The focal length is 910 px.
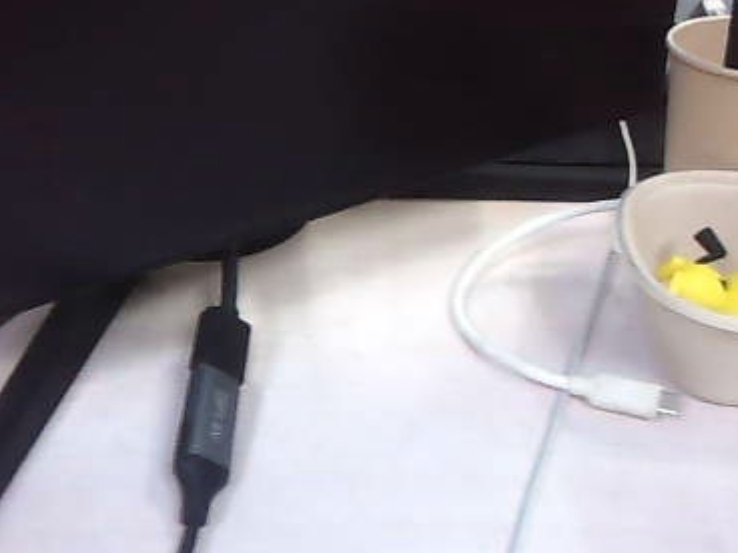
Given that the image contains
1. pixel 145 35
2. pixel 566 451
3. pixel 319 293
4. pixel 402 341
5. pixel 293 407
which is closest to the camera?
pixel 145 35

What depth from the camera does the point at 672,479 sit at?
29.8 cm

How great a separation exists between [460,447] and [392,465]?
2.5cm

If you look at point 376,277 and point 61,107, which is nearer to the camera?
point 61,107

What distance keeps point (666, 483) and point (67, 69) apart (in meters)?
0.230

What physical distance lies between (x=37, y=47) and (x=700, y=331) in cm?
22.7

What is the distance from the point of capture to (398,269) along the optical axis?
1.335 feet

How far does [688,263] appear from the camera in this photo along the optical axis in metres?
0.349

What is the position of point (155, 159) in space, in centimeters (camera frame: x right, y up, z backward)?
(-7.1, 3.9, -30.9)

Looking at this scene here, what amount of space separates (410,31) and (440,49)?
0.016m

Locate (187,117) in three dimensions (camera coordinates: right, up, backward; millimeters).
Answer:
(-60, 53, -307)

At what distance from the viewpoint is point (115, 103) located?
11.50 inches

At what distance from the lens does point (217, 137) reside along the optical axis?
12.45 inches

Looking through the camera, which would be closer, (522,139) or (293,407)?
(293,407)

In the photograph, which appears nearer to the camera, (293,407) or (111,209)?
(111,209)

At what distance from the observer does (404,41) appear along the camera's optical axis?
0.332 meters

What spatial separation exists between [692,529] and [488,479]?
0.066m

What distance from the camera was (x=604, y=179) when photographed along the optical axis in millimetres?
460

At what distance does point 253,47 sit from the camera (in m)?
0.305

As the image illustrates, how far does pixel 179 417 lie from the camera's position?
0.332 meters

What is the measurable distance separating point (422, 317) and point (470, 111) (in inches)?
3.43

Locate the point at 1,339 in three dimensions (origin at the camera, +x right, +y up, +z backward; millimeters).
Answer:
(-145, -25, -372)

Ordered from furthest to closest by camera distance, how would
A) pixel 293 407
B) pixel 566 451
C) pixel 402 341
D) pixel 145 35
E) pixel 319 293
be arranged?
pixel 319 293
pixel 402 341
pixel 293 407
pixel 566 451
pixel 145 35
